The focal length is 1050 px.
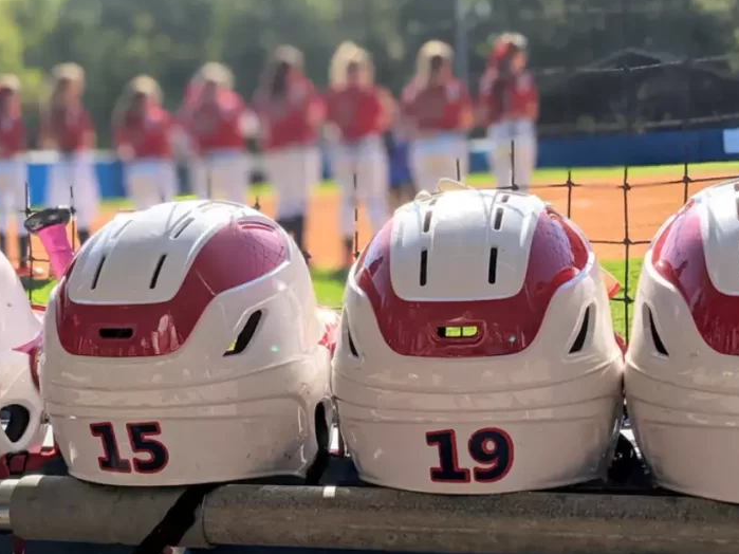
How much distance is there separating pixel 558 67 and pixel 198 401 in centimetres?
318

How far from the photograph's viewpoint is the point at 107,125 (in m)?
9.16

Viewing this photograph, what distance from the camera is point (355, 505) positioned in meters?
1.45

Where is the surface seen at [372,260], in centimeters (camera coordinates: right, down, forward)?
(0, -2, 148)

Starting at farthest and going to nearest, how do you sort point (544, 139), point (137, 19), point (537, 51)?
1. point (137, 19)
2. point (537, 51)
3. point (544, 139)

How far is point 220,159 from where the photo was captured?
589 cm

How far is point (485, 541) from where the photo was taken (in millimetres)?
1404

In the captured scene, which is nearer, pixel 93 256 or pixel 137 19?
pixel 93 256

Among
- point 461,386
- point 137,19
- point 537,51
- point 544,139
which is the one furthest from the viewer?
point 137,19

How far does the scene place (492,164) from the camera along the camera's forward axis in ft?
18.9

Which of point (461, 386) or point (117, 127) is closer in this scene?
point (461, 386)

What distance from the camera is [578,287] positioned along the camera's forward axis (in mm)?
1429

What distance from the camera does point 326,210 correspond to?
19.0ft

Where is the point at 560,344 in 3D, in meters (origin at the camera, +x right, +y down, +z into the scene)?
(0.25, 0.09, 1.40)

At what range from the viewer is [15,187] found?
19.1 feet

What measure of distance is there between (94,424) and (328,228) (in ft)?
12.5

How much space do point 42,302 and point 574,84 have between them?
1.83 metres

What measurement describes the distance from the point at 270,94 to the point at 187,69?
20.6 feet

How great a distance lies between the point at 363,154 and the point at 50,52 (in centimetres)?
882

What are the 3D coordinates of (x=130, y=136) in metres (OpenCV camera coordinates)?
(-1.39, -0.82, 6.06)

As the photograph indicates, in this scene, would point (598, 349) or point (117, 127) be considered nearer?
point (598, 349)

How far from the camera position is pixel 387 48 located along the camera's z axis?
1125cm

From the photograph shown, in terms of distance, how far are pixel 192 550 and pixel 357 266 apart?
0.80 metres
